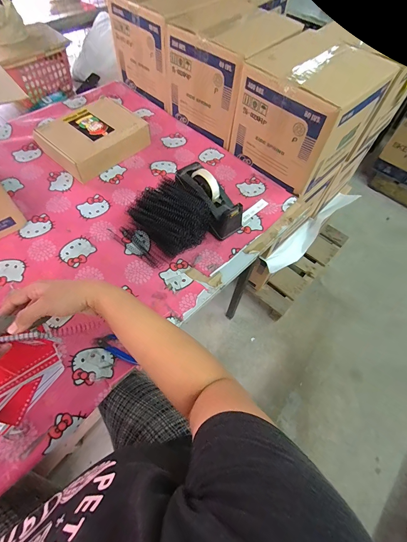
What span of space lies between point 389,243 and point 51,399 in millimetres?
2007

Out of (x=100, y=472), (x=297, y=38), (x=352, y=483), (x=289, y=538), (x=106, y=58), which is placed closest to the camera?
(x=289, y=538)

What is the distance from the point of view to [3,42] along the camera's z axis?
4.439ft

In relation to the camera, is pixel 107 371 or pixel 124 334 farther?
pixel 107 371

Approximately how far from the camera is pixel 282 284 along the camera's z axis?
1.36 meters

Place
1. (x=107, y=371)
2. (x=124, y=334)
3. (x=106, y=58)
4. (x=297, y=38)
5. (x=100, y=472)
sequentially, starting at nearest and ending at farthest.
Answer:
(x=100, y=472), (x=124, y=334), (x=107, y=371), (x=297, y=38), (x=106, y=58)

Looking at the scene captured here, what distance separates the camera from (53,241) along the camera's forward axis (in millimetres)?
690

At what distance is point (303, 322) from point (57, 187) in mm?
1235

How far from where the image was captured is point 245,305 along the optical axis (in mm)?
1414

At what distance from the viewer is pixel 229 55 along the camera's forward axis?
721mm

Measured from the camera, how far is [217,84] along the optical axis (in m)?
0.79

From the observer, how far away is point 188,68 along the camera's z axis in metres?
0.82

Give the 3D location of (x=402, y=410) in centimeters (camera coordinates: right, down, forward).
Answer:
(85.3, 60.2, 120.3)

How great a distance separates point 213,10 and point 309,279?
3.641 feet

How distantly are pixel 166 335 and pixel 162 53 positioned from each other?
0.89 metres

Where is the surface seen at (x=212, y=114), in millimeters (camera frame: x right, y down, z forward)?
(28, -496, 882)

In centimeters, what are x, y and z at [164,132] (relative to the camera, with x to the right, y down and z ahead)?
(-13.4, -46.7, 93.8)

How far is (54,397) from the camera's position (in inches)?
20.26

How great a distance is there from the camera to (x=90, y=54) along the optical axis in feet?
5.30

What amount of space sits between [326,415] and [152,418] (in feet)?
3.05

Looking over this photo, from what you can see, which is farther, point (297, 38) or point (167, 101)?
point (167, 101)

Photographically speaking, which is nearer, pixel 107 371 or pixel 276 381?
pixel 107 371

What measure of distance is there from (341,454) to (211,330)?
73.5cm
